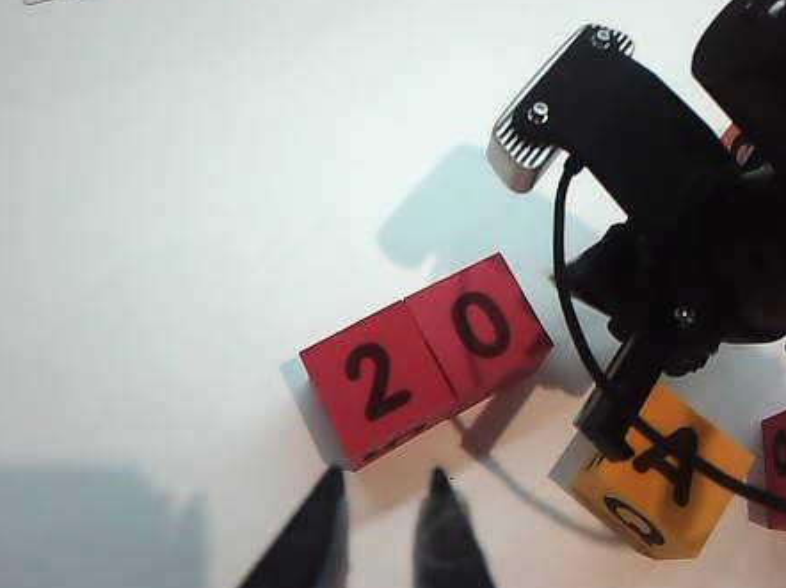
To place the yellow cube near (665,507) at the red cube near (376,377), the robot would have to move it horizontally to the left in the image.
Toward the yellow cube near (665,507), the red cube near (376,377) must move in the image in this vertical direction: down.
